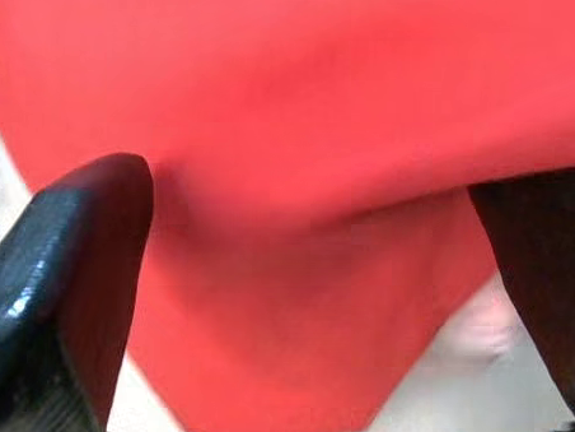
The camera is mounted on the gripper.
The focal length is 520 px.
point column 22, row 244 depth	0.060m
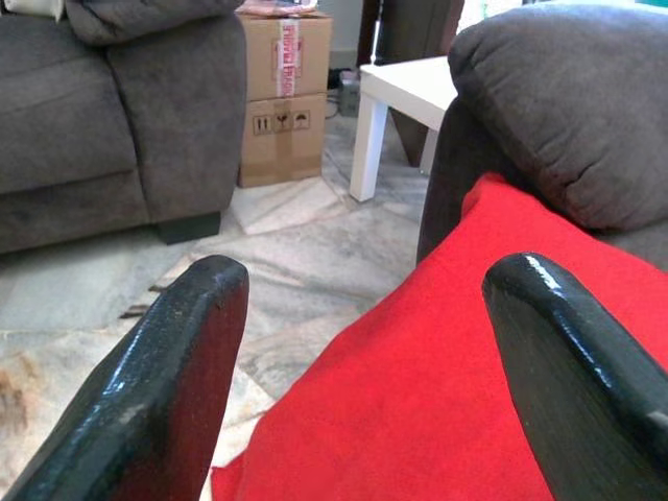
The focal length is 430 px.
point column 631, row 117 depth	0.358m
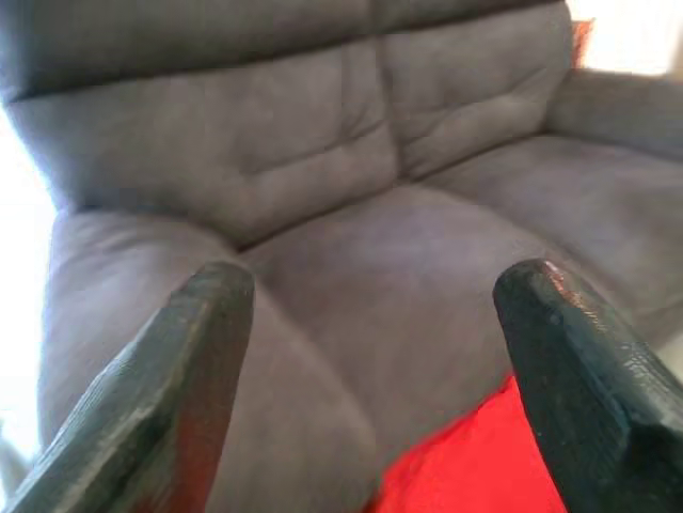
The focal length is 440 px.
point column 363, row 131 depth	0.925m
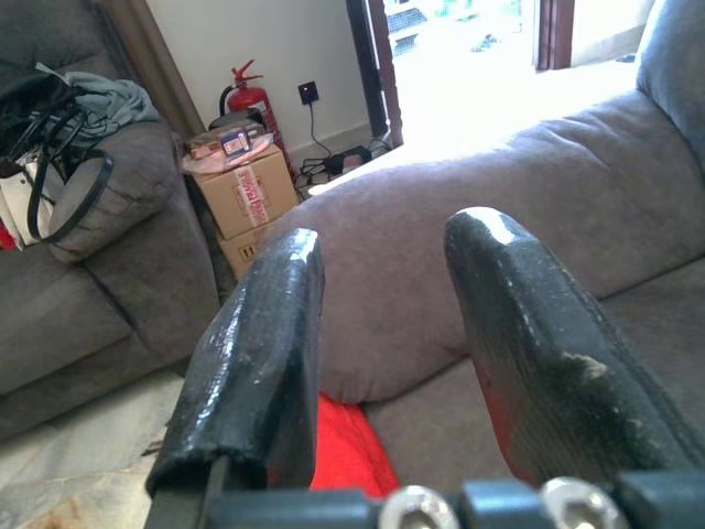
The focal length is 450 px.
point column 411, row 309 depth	0.458m
